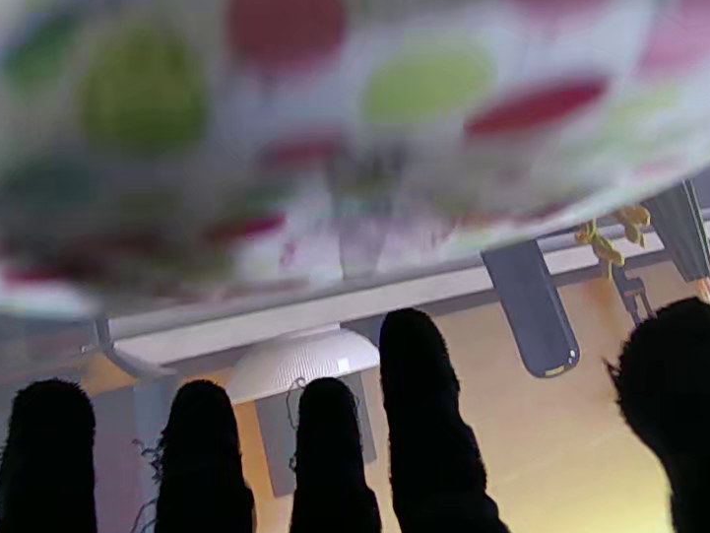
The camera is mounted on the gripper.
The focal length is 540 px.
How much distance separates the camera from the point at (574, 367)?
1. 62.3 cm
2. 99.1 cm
1.
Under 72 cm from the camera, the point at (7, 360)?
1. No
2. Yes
2.
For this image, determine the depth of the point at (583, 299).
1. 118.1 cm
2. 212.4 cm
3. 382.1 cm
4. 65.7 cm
4.
